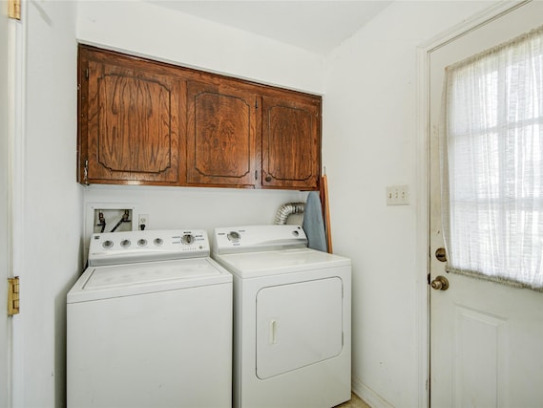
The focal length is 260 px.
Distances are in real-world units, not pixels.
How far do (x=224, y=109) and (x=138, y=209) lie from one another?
37.3 inches

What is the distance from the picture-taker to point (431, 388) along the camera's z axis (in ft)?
4.39

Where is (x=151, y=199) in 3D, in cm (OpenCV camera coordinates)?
(-88, -3, 193)

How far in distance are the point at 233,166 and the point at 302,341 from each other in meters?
1.23

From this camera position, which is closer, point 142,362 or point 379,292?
point 142,362

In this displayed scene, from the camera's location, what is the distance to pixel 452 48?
124 cm

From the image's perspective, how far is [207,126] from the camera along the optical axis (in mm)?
1809

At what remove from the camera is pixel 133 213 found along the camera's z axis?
1870mm

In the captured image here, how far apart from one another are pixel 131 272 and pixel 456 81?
1931 mm

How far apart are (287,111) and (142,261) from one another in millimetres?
1509

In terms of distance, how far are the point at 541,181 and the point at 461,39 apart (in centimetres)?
76

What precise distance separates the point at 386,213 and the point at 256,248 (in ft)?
3.13

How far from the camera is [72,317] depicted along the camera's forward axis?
1.13m

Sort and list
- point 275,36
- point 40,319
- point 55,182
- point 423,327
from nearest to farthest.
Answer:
point 40,319, point 55,182, point 423,327, point 275,36

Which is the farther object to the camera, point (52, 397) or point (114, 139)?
point (114, 139)

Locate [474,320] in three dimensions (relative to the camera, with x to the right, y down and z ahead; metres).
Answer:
(0.94, 0.54, 1.16)

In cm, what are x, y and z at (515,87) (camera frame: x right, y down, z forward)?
(98, -47, 100)

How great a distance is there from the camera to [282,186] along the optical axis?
2.04m

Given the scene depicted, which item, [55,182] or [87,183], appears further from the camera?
[87,183]

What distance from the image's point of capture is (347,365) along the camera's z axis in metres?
1.66

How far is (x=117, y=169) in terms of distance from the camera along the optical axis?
158 cm

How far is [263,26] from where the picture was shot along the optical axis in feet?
6.01

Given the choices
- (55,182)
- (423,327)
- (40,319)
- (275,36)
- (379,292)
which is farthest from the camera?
(275,36)
